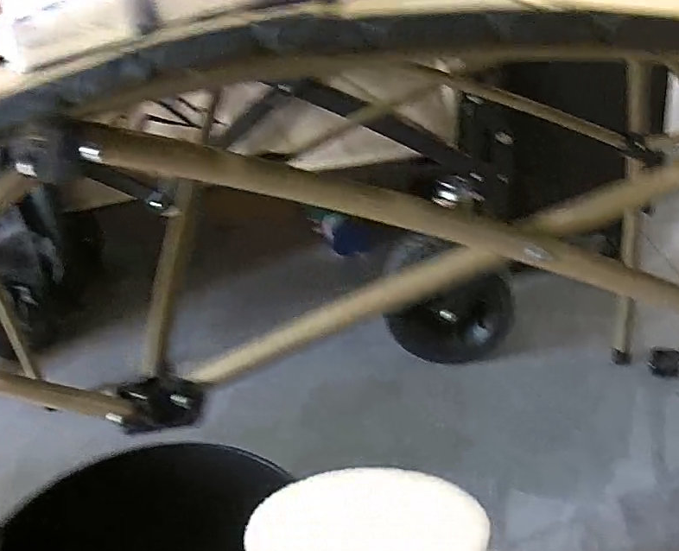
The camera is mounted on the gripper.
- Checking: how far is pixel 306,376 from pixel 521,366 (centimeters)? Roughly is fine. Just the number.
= 29
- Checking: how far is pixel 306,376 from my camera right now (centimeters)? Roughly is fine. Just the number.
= 87
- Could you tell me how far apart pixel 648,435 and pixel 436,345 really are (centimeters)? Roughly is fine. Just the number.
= 29
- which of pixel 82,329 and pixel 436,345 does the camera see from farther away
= pixel 82,329
